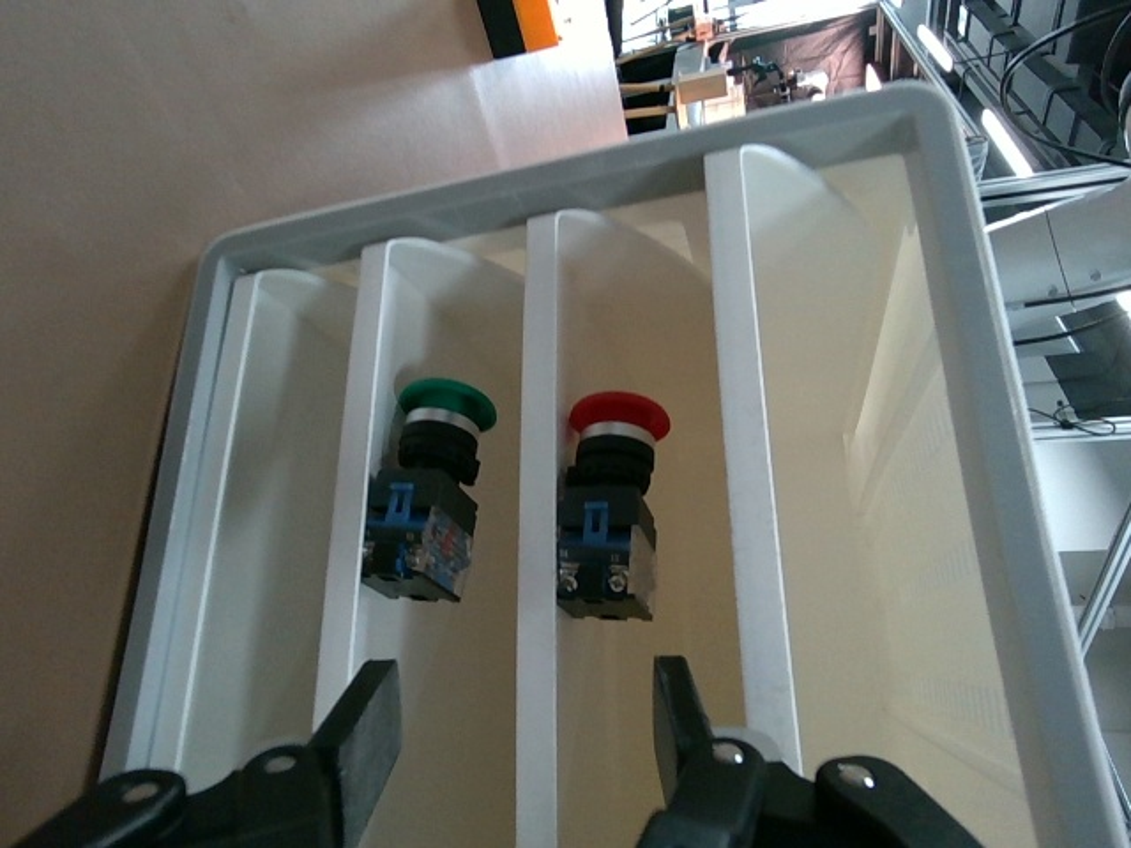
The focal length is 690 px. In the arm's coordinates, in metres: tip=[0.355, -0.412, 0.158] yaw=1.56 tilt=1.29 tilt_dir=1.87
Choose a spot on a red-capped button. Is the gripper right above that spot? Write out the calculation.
Red-capped button: pixel (638, 410)
Going straight down, the gripper lands at: (30, 674)
Offset right in the picture ≈ 0.076 m
Offset up in the picture ≈ 0.086 m
Picture right, in the arm's axes = (cos(yaw), sin(yaw)) = (cos(1.56), sin(1.56)) = (0.011, 1.000)
Picture up, in the arm's axes = (-sin(yaw), cos(yaw)) = (-1.000, 0.011)
Move = offset right * picture right + offset up * picture up = 0.076 * (0.011, 1.000) + 0.086 * (-1.000, 0.011) = (-0.085, 0.077) m
New position = tip + move = (0.355, -0.412) + (-0.085, 0.077) = (0.270, -0.335) m
Distance to move = sqrt((-0.085)^2 + 0.077^2) = 0.115 m
Lined up (within 0.02 m)? 0.115 >= 0.02, so no
